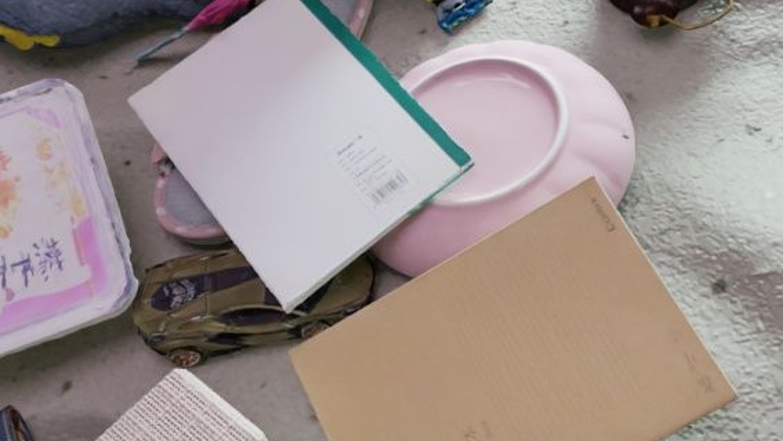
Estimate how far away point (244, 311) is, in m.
0.79
